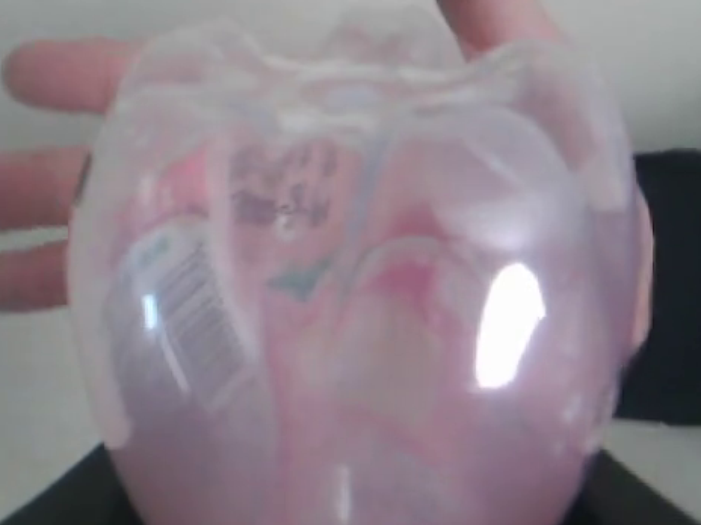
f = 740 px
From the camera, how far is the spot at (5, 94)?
267 mm.
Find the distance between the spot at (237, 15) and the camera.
273 mm.
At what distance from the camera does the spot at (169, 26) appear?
271 mm.
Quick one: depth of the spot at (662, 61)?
298 mm.
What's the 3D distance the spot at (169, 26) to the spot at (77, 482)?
218 mm.
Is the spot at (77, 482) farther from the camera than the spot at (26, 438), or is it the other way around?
The spot at (26, 438).
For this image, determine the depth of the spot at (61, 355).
285 mm.
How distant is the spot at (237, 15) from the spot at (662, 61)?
168 mm.
